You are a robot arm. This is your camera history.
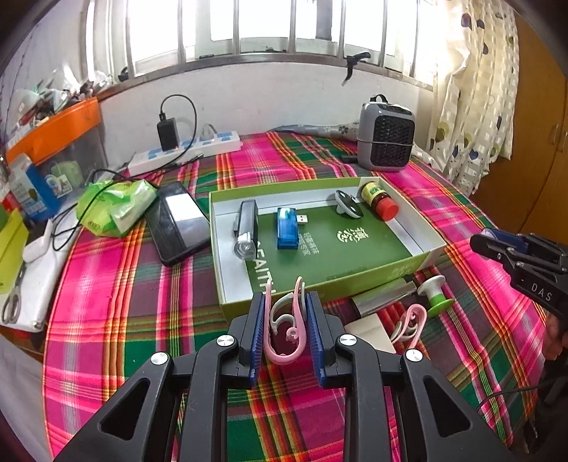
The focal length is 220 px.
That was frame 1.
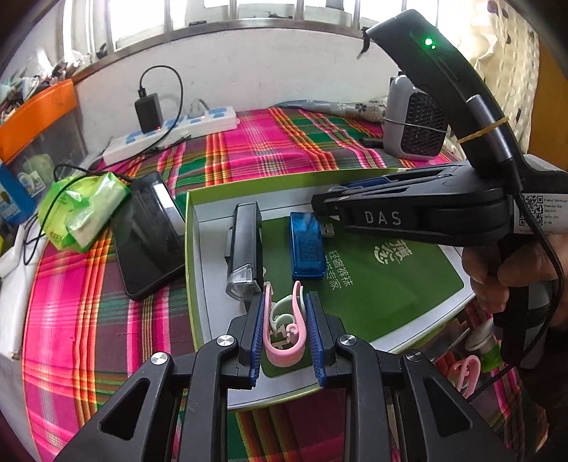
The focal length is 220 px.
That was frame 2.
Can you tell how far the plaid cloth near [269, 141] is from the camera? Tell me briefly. Somewhere near 29.8 cm.
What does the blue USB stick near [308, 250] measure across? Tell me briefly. Close to 2.2 cm.
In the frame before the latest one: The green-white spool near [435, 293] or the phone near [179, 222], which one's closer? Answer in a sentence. The green-white spool is nearer the lens.
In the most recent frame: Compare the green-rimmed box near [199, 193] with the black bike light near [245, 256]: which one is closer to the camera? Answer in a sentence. The black bike light sits closer.
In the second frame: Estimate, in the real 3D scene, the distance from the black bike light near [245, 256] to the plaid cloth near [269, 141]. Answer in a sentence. I get 23.2 cm.
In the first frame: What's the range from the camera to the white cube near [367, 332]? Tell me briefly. 15.3 cm.
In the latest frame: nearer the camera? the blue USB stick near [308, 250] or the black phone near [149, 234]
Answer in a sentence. I'd say the blue USB stick.
